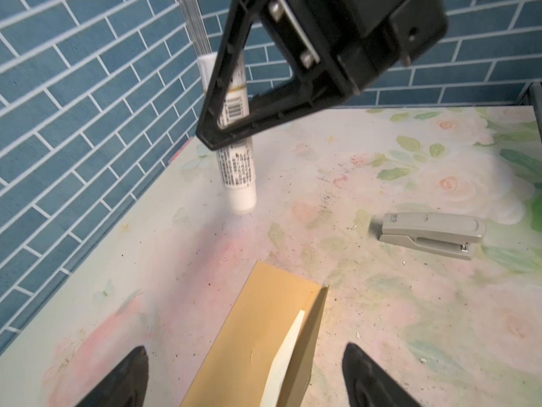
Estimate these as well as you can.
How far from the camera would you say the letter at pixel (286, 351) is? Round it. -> around 27 cm
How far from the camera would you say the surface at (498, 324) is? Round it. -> around 27 cm
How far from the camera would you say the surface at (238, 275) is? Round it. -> around 36 cm
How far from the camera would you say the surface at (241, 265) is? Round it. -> around 37 cm
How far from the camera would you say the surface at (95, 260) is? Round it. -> around 43 cm
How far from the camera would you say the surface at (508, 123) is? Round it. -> around 46 cm
